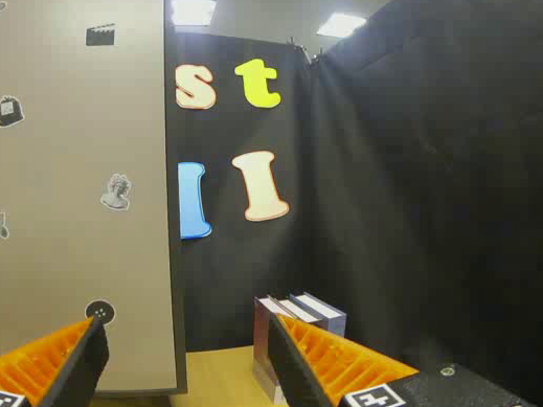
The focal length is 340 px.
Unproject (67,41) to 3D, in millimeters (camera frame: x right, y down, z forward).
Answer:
(-279, -263, 356)

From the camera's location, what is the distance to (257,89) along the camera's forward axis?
53.48 inches

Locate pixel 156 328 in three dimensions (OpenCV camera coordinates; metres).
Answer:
(-0.150, 0.205, 0.424)

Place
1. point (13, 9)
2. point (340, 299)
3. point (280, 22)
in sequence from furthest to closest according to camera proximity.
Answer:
point (280, 22)
point (340, 299)
point (13, 9)

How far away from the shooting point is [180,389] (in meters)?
0.449

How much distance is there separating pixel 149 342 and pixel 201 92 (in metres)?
1.196

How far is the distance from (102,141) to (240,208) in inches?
35.58

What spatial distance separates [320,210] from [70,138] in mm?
744

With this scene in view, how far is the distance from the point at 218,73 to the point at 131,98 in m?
1.065

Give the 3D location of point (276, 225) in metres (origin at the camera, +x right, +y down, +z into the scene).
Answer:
(0.021, 0.090, 1.209)

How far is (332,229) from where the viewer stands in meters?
0.926

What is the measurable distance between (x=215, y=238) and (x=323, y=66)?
0.794 meters

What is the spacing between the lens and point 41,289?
359 millimetres

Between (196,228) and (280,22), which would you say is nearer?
(196,228)

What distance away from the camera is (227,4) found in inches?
100.12

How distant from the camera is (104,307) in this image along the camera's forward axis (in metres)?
0.395

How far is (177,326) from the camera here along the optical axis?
1.435 ft

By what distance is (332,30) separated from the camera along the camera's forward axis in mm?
2865

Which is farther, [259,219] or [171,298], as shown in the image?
[259,219]

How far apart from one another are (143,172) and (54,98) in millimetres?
173

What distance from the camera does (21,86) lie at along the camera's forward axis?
0.335 metres

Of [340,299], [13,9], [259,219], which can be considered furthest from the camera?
[259,219]

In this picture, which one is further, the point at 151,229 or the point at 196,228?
the point at 196,228
